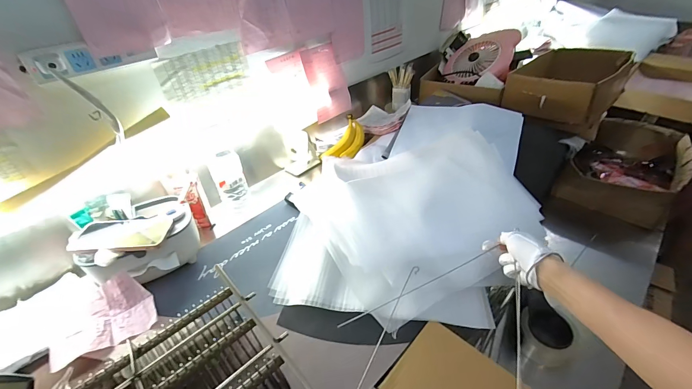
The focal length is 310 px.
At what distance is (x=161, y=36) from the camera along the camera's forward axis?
62.2cm

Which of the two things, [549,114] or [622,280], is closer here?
[622,280]

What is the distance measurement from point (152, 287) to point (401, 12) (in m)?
1.13

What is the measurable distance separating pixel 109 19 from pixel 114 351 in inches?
22.73

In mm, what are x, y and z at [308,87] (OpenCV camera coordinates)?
(-107, -308, 899)

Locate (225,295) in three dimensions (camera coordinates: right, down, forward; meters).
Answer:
(-0.203, 0.171, 0.529)

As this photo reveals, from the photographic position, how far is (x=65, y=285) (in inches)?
24.81

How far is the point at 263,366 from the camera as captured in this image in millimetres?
424

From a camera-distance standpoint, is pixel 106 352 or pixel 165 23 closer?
pixel 106 352

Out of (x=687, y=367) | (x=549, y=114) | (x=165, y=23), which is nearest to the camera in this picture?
(x=687, y=367)

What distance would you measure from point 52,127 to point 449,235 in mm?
763

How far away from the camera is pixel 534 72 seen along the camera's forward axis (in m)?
1.17

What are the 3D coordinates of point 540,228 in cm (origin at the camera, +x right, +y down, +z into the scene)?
(38.7, 6.8, 62.4)

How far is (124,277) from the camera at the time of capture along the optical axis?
57.2 cm

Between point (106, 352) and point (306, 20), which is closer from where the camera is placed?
point (106, 352)

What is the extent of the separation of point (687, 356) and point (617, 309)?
64mm

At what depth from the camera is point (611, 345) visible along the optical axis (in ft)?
1.20

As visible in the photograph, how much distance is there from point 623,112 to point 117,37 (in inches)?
63.64

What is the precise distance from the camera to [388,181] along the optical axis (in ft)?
2.25

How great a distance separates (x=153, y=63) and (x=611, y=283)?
1.18 m

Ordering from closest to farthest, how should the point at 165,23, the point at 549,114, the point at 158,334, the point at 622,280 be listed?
the point at 158,334 < the point at 165,23 < the point at 622,280 < the point at 549,114

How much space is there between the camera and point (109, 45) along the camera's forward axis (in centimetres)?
56.0

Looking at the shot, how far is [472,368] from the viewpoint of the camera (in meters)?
0.47
